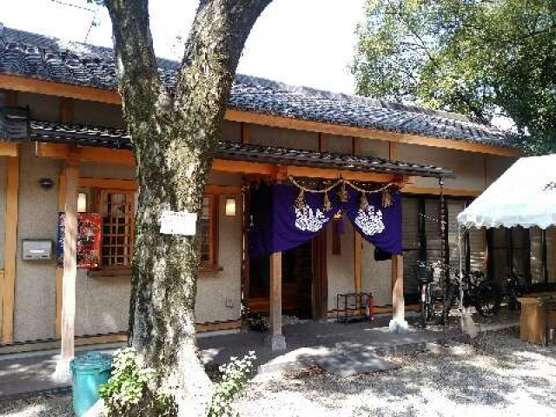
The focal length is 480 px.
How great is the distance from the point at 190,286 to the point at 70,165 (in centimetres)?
288

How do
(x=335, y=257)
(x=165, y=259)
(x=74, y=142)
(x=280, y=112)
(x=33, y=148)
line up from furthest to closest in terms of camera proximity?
(x=335, y=257), (x=280, y=112), (x=33, y=148), (x=74, y=142), (x=165, y=259)

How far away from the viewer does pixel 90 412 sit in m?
4.42

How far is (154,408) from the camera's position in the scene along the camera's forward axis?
163 inches

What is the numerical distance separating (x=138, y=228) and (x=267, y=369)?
10.3ft

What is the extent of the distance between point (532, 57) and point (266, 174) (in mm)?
8743

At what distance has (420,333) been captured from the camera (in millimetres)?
8922

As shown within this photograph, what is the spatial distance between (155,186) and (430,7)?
1589 centimetres

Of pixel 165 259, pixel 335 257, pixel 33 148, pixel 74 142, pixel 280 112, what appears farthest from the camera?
pixel 335 257

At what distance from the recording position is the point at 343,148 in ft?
33.0

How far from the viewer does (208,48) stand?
4590 mm

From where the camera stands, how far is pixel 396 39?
2011 centimetres

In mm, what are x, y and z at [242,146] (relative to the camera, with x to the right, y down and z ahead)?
(-576, -1017, 7902)

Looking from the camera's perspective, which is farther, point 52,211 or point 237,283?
point 237,283

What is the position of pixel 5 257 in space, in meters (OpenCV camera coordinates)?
(-3.84, 0.69, 6.80)

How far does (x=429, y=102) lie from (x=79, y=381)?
46.8 ft

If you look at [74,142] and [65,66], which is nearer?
[74,142]

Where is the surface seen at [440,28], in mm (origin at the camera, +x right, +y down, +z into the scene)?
(5864, -6525, 17469)

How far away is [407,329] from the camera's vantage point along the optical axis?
8969 mm

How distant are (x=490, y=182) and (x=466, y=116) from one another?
361 centimetres

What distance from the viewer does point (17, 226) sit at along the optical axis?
692cm

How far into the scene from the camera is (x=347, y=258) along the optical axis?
1016cm

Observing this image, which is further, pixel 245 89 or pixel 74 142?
pixel 245 89
